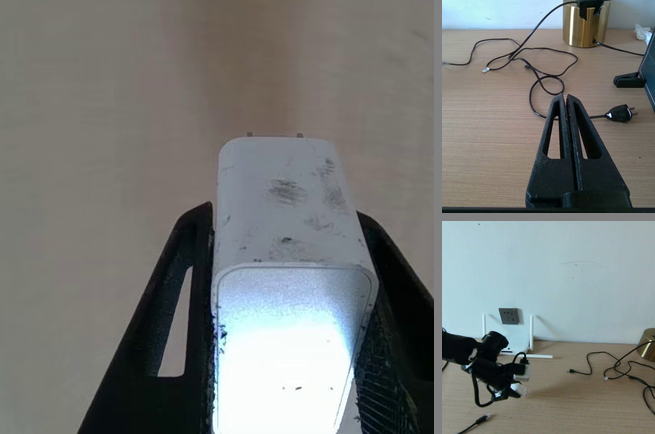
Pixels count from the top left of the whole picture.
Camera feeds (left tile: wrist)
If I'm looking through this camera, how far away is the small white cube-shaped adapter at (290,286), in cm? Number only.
9.5
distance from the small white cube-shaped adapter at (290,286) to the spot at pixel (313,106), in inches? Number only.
4.4
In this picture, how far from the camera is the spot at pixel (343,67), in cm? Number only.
18.5
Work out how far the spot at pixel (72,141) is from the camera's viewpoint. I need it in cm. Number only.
20.7
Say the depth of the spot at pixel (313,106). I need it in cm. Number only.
19.0
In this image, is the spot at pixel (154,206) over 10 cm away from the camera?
Yep
